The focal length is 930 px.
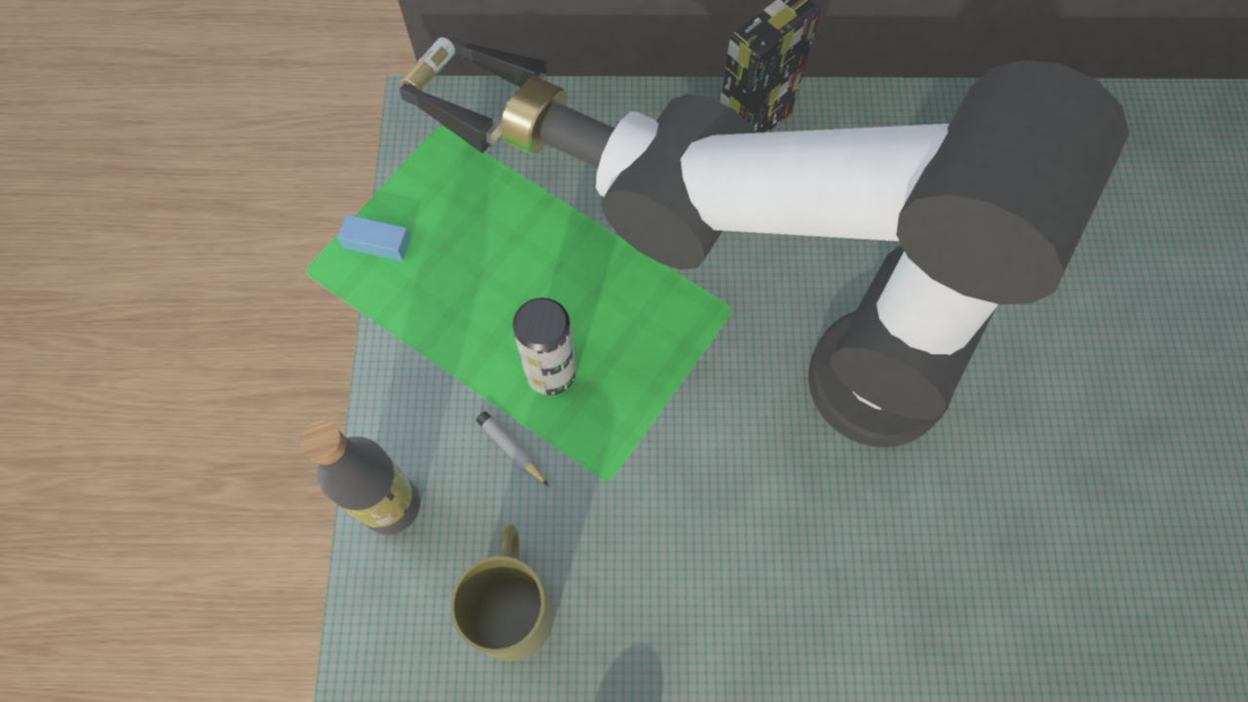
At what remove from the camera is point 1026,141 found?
0.570 metres

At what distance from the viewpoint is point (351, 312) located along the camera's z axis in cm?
171.9

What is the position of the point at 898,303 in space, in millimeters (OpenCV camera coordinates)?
(223, -38, 757)

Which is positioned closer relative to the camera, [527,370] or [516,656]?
[516,656]

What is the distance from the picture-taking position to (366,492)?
2.556 feet

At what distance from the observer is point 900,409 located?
0.854 m

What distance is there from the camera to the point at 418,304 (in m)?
1.003

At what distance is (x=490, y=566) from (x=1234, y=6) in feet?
3.891

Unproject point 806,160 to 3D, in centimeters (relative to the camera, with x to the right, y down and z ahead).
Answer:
(13.8, -14.4, 70.3)

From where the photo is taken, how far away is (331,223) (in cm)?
178.7

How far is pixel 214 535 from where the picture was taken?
5.143 feet

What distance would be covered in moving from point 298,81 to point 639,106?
1092mm

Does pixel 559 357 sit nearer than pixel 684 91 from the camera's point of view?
Yes

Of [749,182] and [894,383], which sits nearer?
[749,182]

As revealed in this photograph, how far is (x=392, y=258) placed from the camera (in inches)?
40.28

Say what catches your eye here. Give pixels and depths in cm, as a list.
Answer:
- marker (509,446): 93.1 cm
- mug (502,604): 88.5 cm

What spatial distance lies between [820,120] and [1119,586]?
588mm

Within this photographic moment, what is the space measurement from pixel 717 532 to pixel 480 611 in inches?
9.44
